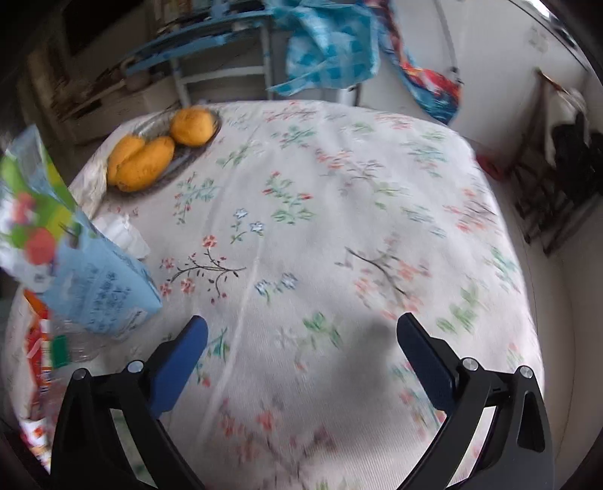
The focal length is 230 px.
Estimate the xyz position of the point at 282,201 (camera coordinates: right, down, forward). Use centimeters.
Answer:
(-1.4, -4.0, 17.5)

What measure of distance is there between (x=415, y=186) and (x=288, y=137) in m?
0.135

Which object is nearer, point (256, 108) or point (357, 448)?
point (357, 448)

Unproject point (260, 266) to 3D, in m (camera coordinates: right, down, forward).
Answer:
(-0.026, 0.008, 0.147)

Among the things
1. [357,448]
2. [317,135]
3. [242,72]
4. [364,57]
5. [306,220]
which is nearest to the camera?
[357,448]

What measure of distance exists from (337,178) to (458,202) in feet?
0.366

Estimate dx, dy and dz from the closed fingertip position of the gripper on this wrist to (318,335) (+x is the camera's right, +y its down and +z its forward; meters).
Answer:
(0.008, 0.009, -0.006)

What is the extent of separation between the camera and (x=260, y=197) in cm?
17.9

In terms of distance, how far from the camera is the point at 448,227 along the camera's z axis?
15.4cm

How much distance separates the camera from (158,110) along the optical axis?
101.4 cm

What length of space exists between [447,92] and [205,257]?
3.591 feet

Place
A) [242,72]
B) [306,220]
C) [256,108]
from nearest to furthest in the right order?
[306,220] < [256,108] < [242,72]

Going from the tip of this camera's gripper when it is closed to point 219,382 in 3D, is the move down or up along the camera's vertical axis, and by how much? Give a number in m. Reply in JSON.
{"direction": "down", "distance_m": 0.036}

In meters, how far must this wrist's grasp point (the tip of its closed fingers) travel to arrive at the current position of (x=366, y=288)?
0.041

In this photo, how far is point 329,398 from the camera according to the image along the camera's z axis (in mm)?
104

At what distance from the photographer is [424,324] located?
0.120 m

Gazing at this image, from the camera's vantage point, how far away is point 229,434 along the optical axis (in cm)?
9.4

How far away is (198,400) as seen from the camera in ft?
0.341

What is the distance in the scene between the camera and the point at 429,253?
0.144 m

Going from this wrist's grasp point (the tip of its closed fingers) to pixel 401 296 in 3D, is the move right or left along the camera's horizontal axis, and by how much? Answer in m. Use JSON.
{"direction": "right", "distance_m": 0.060}

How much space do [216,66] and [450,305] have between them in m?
1.538

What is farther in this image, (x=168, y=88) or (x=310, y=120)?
(x=168, y=88)

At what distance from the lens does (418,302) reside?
128 mm

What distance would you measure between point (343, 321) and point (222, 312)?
0.235 feet

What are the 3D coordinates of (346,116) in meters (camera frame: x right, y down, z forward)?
(0.054, -0.164, 0.239)

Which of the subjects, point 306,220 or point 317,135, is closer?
point 306,220

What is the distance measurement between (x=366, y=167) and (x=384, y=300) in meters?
0.121
